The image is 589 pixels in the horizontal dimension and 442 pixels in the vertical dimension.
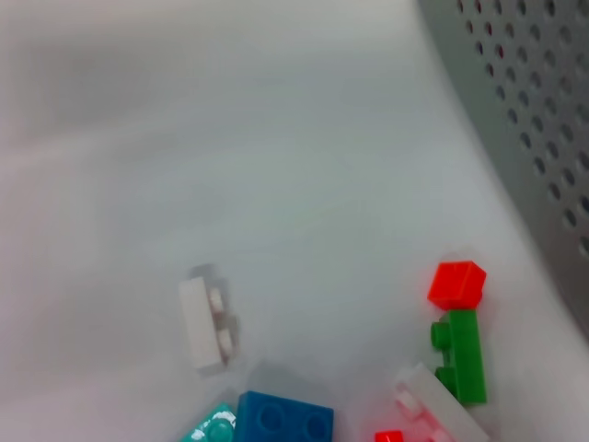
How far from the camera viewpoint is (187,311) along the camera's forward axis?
199 mm

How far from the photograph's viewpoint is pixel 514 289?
0.702 ft

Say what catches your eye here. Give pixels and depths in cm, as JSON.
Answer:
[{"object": "red cube", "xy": [457, 284], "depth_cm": 20.1}]

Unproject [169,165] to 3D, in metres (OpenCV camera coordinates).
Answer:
(-0.054, -0.024, 0.232)

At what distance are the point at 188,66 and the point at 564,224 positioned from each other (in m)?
0.168

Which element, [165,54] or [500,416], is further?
[165,54]

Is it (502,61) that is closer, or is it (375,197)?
(502,61)

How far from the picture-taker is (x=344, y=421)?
7.65 inches

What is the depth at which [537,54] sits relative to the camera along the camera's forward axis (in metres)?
0.174

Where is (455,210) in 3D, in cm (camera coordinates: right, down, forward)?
(6.3, -0.6, 22.6)

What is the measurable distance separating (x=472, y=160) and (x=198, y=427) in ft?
0.490

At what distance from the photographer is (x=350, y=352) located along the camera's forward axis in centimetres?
20.3

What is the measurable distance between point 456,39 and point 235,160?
10.1 cm

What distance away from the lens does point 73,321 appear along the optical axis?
0.677ft

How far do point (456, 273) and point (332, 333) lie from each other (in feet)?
0.165

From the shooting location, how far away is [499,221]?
0.224 metres

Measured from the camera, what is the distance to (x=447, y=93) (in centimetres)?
24.4
